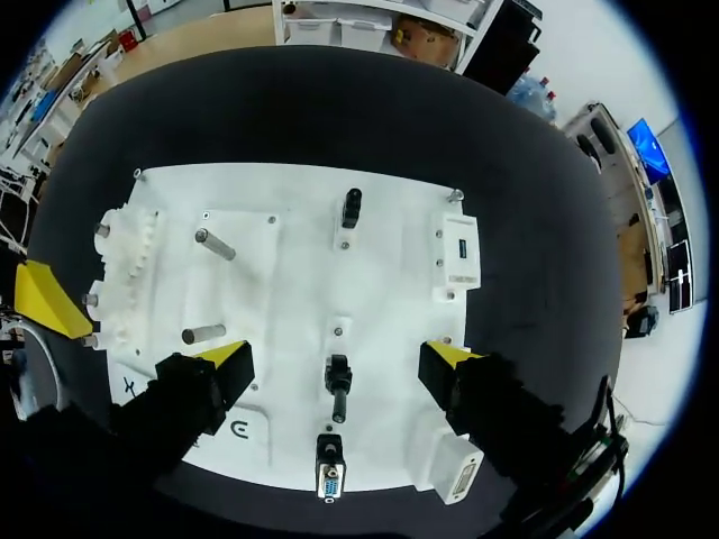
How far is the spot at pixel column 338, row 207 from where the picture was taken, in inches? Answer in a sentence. The estimated depth of the spot at pixel column 338, row 207 from the camera is 6.1 in.
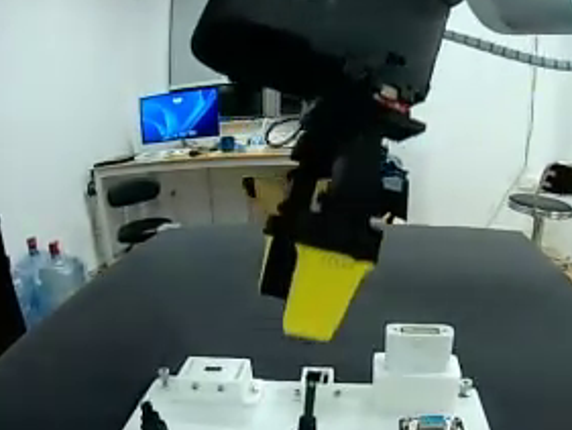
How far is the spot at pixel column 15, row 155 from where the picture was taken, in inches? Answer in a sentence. The estimated depth of the spot at pixel column 15, row 155 from the camera is 77.9 in.
